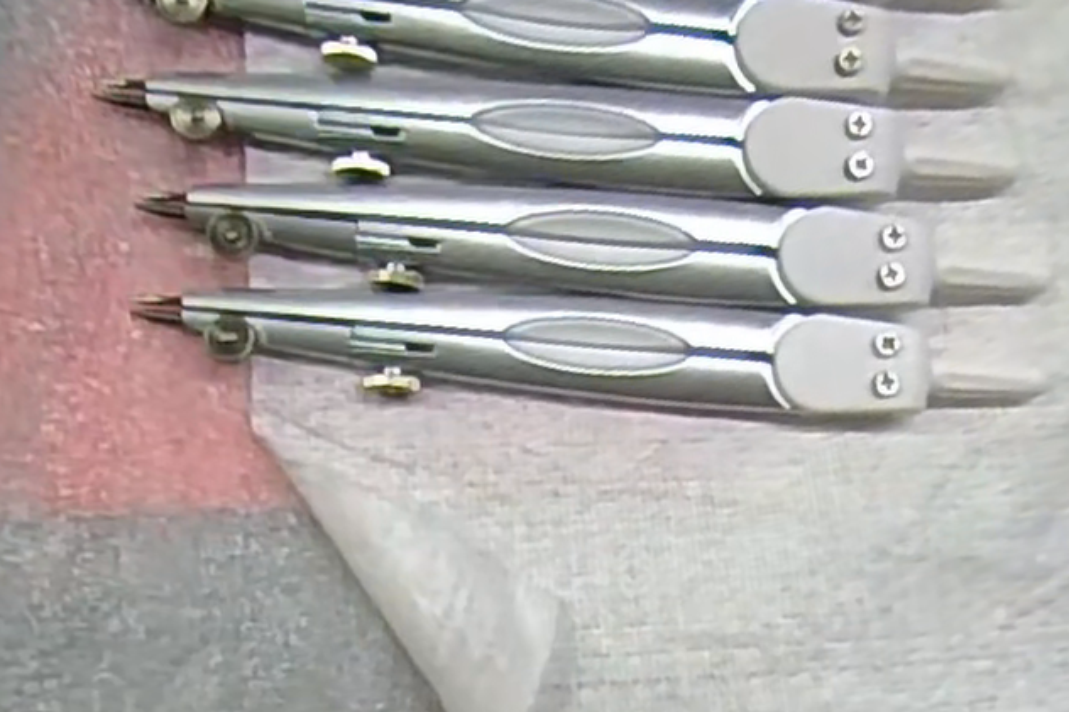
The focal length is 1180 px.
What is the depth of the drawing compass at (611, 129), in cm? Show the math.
Opposite edges: (96, 94), (995, 152)
Physical size ≈ 13.1 cm
Size in the image = √((995 − 96)² + (152 − 94)²) = 901 px
Depth = focal length × physical size ÷ size in the image = 1180 × 13.1 ÷ 901 = 17.2 cm
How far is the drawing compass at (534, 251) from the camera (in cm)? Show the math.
Opposite edges: (192, 223), (1021, 274)
Physical size ≈ 12.1 cm
Size in the image = √((1021 − 192)² + (274 − 223)²) = 831 px
Depth = focal length × physical size ÷ size in the image = 1180 × 12.1 ÷ 831 = 17.2 cm
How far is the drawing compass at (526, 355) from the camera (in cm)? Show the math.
Opposite edges: (203, 343), (1037, 384)
Physical size ≈ 12.3 cm
Size in the image = √((1037 − 203)² + (384 − 343)²) = 835 px
Depth = focal length × physical size ÷ size in the image = 1180 × 12.3 ÷ 835 = 17.4 cm
